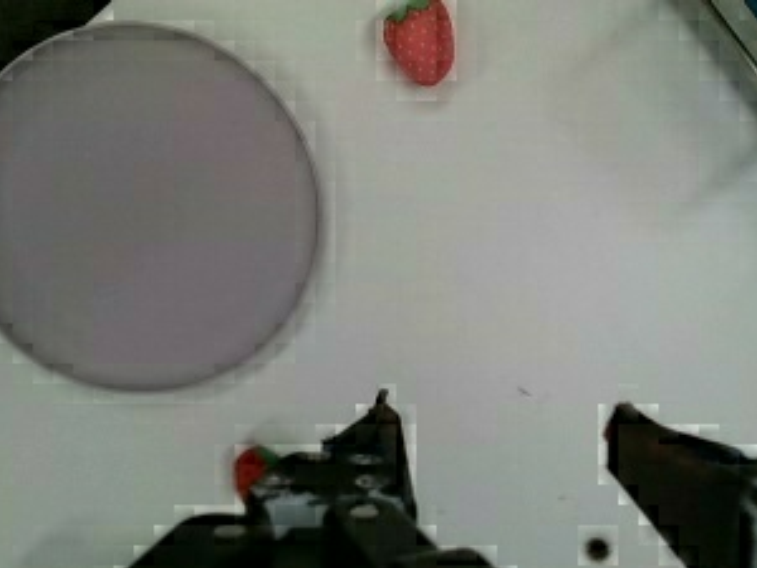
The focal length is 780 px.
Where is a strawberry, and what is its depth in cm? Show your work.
Location: (420, 41)
Opposite edges: (384, 44), (452, 44)
Size in pixels = 452 - 384 = 68 px
Actual size ≈ 4.5 cm
Depth = focal length · actual size / size in pixels = 780 · 4.5 / 68 = 51.6 cm
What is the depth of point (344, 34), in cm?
53.5
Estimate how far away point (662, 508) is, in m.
0.158
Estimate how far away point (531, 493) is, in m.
0.525
